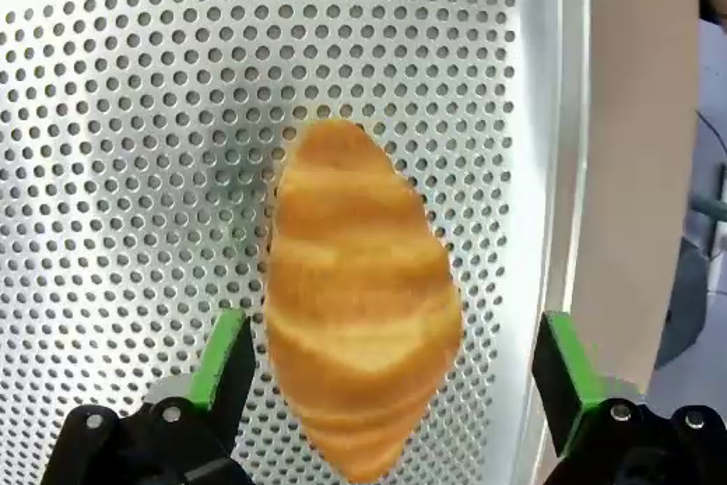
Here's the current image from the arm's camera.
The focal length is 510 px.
- Can you tell whether the croissant is broader than 14 centimetres?
- no
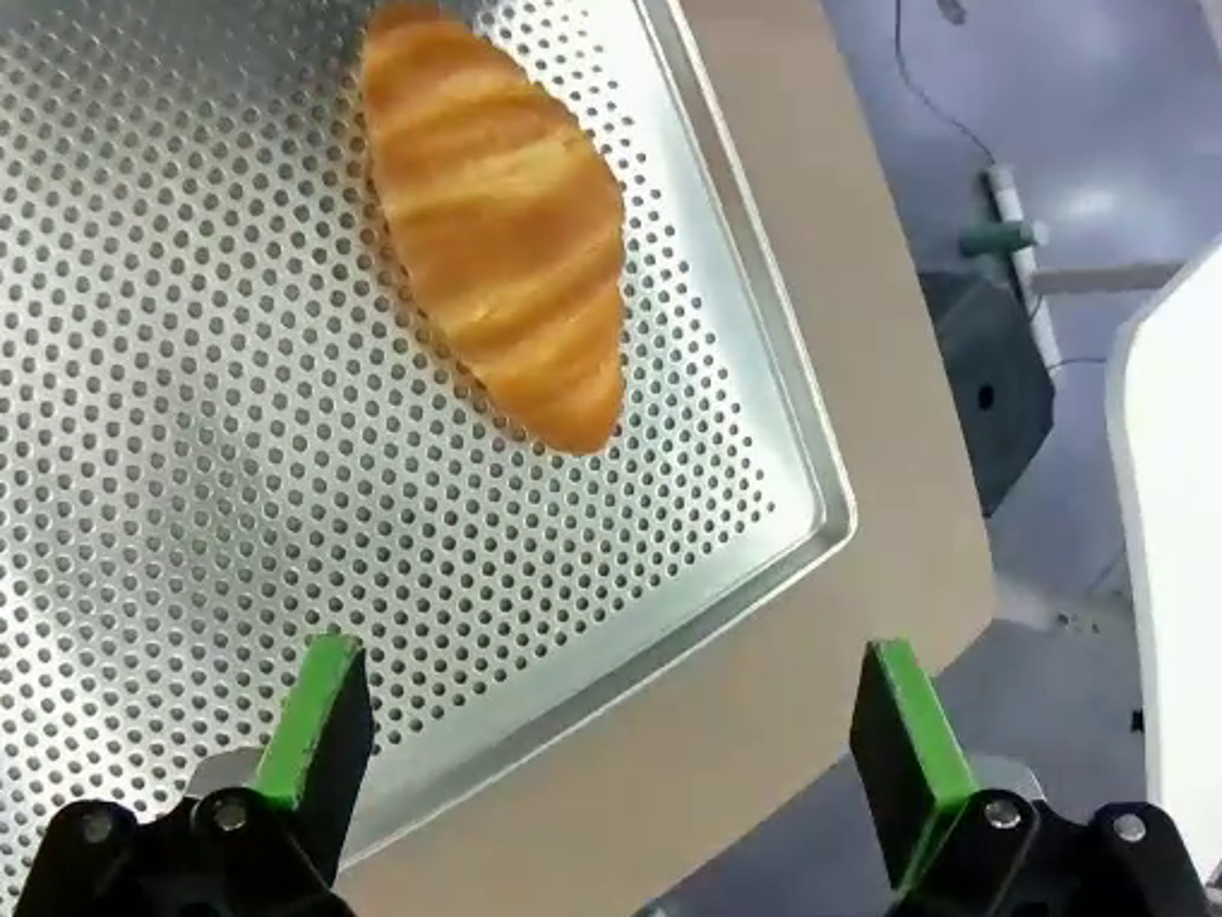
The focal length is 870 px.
- Can you tell whether the bread is broader than 5.4 centimetres?
- yes
